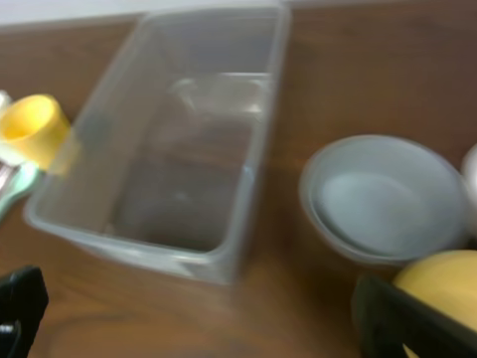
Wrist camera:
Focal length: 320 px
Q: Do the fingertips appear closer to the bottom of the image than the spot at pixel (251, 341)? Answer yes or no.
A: No.
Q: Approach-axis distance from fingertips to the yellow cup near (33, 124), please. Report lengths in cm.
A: 33.7 centimeters.
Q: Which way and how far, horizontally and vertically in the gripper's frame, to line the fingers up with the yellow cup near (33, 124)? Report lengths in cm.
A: 21.4 centimeters left, 4.0 centimeters down.
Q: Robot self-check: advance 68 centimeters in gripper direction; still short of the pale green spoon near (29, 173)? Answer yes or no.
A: No.
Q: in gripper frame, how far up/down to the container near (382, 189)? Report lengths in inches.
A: 2.7 inches down.
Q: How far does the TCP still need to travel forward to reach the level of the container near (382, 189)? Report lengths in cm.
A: 20.8 centimeters.
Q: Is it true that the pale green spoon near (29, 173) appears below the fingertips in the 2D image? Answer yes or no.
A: No.
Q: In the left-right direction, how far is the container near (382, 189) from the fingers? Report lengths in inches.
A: 7.1 inches right.
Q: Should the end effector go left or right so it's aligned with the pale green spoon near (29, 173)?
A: Left.
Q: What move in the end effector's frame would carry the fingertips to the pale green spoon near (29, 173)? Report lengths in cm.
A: 23.0 centimeters left, 10.6 centimeters down, 33.0 centimeters forward.
